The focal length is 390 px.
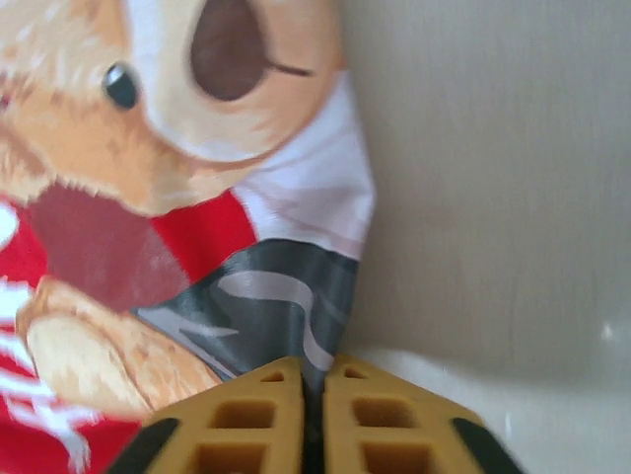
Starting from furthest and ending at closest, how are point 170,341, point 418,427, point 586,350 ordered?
1. point 170,341
2. point 586,350
3. point 418,427

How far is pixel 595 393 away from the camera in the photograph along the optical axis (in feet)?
0.28

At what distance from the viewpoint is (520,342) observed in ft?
0.29

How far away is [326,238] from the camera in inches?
3.49

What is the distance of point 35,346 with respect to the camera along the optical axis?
0.399 ft

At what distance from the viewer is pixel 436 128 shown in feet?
0.28

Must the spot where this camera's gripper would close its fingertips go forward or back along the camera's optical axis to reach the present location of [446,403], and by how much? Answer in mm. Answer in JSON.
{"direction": "back", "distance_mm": 25}

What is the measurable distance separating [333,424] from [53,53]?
10.4cm

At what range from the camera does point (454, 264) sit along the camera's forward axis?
90 mm

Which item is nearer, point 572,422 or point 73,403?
point 572,422

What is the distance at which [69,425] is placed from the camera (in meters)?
0.13

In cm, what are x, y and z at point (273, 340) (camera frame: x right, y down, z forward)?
(-1.0, 2.6, 9.5)

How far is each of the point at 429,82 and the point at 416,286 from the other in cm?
4.7

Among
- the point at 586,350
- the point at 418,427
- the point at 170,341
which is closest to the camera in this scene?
the point at 418,427

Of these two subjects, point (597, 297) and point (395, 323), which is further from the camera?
point (395, 323)

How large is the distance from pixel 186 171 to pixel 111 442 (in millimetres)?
94

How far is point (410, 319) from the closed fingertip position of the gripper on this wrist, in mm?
27

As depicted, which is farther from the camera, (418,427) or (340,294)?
(340,294)

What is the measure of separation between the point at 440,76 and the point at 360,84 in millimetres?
17

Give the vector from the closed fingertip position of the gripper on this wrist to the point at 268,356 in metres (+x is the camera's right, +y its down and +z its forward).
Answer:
(-0.012, -0.004, 0.003)

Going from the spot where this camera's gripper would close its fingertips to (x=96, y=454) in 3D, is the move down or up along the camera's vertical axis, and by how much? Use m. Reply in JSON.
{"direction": "down", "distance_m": 0.039}

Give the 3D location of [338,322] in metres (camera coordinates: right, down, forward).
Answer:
(0.006, 0.020, 0.090)

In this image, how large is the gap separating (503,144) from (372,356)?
0.206ft

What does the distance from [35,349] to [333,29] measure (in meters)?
0.13

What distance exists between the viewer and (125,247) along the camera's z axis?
10.2 cm

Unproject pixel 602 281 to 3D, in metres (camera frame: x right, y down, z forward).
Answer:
(0.059, 0.010, 0.079)

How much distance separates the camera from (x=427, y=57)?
8.1 centimetres
